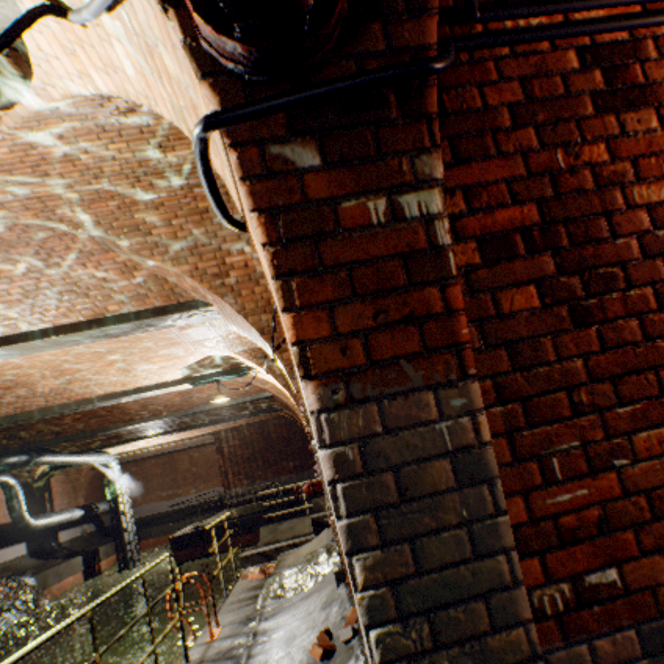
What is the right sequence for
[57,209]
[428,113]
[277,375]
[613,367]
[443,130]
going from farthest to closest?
[277,375] → [57,209] → [443,130] → [613,367] → [428,113]

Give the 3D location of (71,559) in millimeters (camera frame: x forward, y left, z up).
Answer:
(22906, 11849, -10478)

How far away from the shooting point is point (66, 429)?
15627mm

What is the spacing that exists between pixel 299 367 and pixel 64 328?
249 inches

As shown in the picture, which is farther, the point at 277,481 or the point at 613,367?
the point at 277,481

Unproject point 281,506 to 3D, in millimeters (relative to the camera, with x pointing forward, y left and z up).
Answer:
(23657, 2388, -8443)

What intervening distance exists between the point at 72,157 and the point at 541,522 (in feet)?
14.0

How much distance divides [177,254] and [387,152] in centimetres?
469

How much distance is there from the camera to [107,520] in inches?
1297

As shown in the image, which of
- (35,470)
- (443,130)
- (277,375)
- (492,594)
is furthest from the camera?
(35,470)

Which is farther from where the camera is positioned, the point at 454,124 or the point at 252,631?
the point at 252,631

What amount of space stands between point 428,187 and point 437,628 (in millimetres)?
1176

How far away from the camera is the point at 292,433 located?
25.9 meters

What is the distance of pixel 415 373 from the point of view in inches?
52.5

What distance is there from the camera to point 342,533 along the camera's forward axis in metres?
1.24

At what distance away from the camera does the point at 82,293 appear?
20.5 feet

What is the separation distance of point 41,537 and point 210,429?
9672 millimetres

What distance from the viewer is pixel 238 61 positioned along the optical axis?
4.44 feet

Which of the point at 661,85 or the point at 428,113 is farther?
the point at 661,85

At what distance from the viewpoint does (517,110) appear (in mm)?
1786

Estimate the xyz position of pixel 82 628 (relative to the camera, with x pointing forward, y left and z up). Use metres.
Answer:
(22.34, 11.23, -13.46)

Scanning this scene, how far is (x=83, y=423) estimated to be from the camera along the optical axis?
50.8ft

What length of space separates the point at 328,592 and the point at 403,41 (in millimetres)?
6284
